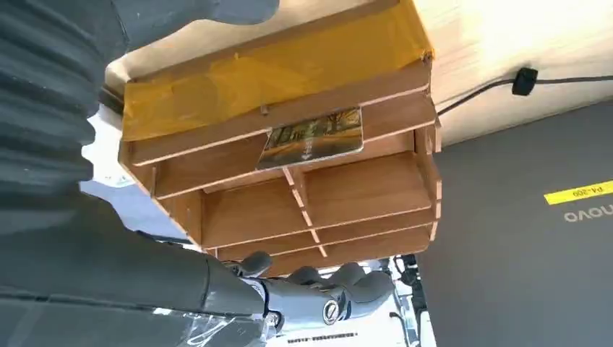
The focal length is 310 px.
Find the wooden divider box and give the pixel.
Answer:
(288,181)

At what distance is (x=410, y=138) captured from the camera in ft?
0.856

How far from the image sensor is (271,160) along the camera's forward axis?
158 mm

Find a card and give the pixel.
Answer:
[312, 137]

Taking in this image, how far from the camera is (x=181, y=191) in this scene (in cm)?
22.2

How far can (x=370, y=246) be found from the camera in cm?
28.8

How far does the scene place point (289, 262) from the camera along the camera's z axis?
0.299 metres

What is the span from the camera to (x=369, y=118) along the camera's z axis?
199mm

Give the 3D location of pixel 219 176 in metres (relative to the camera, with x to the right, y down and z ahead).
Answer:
(-0.061, 0.000, 0.219)

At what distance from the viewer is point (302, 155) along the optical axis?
0.501 ft

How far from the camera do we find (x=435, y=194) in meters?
0.235

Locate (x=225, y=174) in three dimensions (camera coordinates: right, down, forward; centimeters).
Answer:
(-5.7, -0.1, 21.8)
